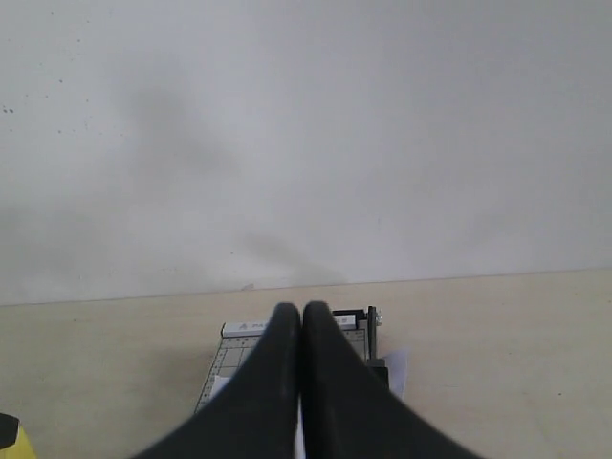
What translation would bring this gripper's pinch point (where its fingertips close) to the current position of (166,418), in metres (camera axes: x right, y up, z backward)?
(-0.147, -0.201, -0.401)

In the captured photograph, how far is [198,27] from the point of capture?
22.88 inches

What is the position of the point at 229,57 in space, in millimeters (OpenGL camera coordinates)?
(-89, 181, -591)

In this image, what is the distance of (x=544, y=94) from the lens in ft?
1.842

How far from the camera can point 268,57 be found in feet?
1.920

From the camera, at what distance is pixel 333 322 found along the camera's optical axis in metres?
0.103

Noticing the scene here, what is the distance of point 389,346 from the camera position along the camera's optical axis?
571 millimetres

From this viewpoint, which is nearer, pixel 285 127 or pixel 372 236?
pixel 285 127

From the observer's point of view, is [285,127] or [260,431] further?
[285,127]

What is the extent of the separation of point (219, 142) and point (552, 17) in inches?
16.66

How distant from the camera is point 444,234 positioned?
2.154ft

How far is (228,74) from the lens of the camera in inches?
23.65

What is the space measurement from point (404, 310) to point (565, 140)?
0.291 meters

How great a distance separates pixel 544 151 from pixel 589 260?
6.89 inches

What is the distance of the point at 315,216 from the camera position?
67.1 cm

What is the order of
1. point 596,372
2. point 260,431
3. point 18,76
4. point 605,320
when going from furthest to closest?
point 18,76, point 605,320, point 596,372, point 260,431

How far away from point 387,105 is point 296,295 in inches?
12.02

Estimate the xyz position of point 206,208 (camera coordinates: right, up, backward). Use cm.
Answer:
(-13.9, -0.8, -69.0)

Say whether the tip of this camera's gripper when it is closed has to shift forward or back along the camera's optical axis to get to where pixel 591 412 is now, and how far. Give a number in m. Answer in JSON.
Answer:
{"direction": "forward", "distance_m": 0.326}

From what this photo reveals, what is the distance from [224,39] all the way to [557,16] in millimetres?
381

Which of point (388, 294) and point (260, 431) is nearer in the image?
point (260, 431)

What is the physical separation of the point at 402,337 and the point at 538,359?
0.489 ft

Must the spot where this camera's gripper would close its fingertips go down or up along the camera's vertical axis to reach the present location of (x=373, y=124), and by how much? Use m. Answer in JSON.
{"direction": "up", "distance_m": 0.134}

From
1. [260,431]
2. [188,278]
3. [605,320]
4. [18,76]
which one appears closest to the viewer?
[260,431]

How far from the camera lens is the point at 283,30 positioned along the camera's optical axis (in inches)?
22.39

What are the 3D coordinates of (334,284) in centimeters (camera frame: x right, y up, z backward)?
(5.0, -12.3, -71.5)

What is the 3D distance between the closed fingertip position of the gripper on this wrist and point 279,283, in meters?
0.616
